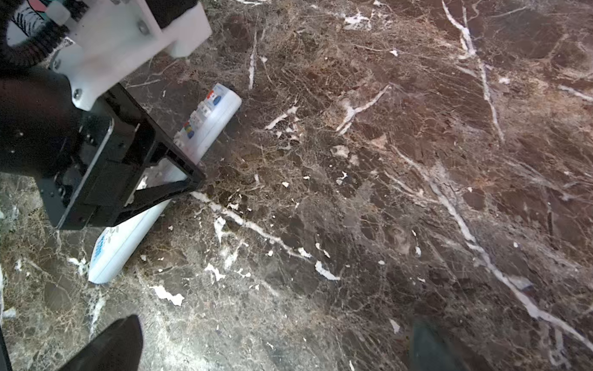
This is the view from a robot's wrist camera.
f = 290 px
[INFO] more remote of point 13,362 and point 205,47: Point 205,47
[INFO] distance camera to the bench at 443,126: 26.9 centimeters
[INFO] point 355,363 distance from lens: 21.2 centimeters
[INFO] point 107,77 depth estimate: 14.3 centimeters
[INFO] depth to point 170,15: 15.5 centimeters
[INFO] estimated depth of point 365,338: 21.6 centimeters
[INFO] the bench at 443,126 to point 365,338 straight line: 18.0 centimeters
